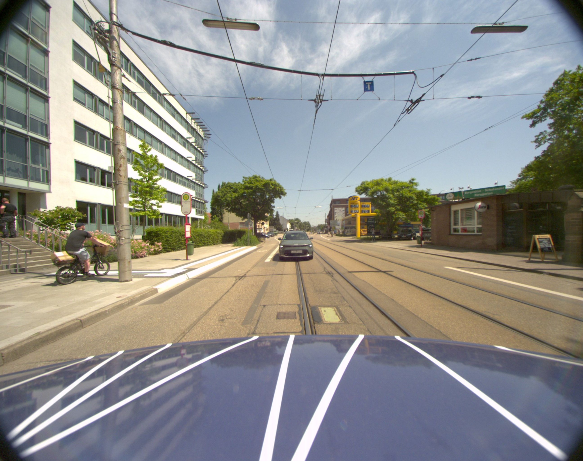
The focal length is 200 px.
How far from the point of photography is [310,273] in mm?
8391

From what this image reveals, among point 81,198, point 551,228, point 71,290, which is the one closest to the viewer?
point 71,290

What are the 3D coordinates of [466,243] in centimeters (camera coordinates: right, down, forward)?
(1239, 79, 1459)

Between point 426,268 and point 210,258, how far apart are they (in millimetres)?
11522

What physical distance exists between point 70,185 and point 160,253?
31.0 ft

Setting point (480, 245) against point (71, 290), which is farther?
point (480, 245)

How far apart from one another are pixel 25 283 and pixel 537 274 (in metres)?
17.8

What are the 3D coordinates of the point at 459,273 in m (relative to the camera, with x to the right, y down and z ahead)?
(6.60, 1.62, 8.10)

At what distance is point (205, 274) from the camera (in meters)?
8.63

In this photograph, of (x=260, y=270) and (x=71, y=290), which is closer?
(x=71, y=290)

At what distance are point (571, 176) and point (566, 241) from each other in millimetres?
13900

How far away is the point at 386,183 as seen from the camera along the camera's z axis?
96.9 feet

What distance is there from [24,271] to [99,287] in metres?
4.58

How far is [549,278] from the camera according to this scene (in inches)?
276

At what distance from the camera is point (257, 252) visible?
56.0ft

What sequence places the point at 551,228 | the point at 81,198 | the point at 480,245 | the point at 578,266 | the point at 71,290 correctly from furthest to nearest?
1. the point at 81,198
2. the point at 480,245
3. the point at 551,228
4. the point at 578,266
5. the point at 71,290

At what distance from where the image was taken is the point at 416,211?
26.4 metres

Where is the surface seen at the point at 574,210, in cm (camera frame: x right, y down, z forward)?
(1121, -88, 815)

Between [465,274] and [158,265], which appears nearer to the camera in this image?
[465,274]

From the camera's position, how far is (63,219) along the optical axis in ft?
38.3

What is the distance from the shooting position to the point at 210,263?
34.6 ft

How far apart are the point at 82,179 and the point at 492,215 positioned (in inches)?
1239

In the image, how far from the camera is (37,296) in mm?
5364
